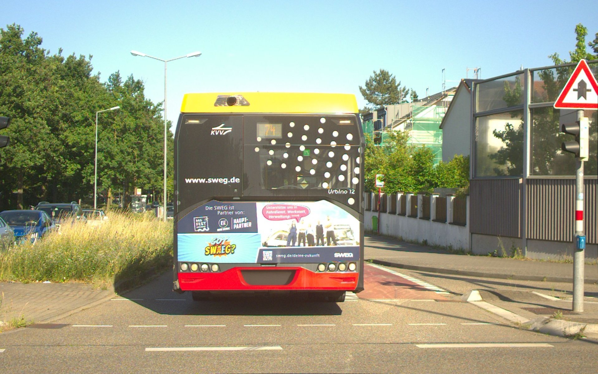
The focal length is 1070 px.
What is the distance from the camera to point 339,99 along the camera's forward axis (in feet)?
45.5

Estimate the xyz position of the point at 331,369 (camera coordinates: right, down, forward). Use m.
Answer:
(0.34, 1.79, 10.31)

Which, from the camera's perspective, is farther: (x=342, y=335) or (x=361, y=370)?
(x=342, y=335)

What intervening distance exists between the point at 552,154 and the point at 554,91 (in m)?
1.81

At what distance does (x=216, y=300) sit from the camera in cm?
1429

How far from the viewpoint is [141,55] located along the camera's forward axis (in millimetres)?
51264

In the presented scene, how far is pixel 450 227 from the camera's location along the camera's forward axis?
39.3 meters

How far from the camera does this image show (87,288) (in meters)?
19.2

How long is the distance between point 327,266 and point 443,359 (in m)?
3.13

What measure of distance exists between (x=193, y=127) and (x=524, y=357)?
5.19 m

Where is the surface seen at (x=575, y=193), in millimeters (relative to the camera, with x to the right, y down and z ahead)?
(7600, 284, 29091)

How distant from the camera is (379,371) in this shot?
1011 cm

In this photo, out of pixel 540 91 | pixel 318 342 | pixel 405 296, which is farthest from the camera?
pixel 540 91

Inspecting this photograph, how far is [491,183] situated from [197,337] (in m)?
22.0

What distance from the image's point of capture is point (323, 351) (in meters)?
11.6

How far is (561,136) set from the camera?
29967mm

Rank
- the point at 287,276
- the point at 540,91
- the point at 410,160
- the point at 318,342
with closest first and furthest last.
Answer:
the point at 318,342 < the point at 287,276 < the point at 540,91 < the point at 410,160

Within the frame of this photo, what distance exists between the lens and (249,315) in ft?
51.7

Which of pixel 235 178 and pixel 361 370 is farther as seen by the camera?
pixel 235 178

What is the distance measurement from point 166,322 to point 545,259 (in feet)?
58.8

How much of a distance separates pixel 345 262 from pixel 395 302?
4.66m

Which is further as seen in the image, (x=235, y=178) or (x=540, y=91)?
(x=540, y=91)

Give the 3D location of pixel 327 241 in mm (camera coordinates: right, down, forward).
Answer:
(389, 749, 13739)
